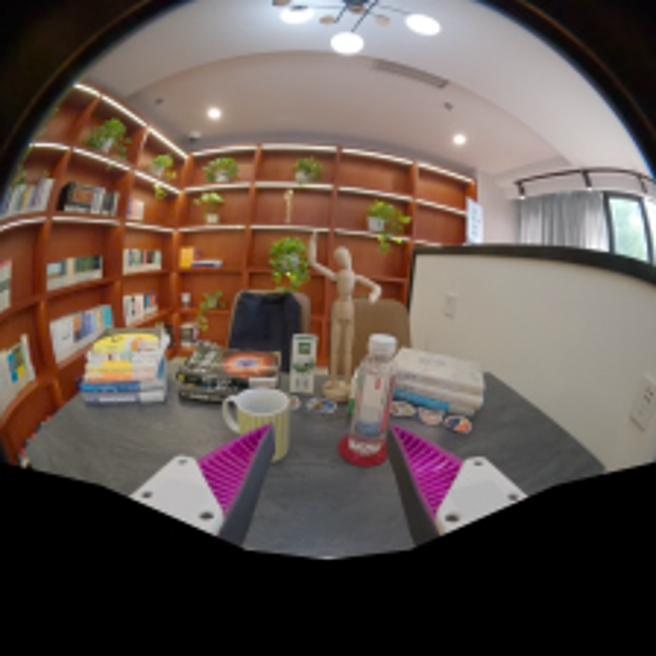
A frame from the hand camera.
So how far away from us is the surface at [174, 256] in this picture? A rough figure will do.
225 centimeters or so.

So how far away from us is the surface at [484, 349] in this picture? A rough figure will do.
78 centimeters or so.

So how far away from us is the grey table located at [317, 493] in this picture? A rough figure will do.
29 centimeters or so.

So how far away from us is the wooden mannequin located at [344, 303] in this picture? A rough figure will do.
52 centimeters or so.

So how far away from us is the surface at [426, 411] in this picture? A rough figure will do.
51 centimeters or so.

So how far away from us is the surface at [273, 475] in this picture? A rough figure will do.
32 centimeters or so.

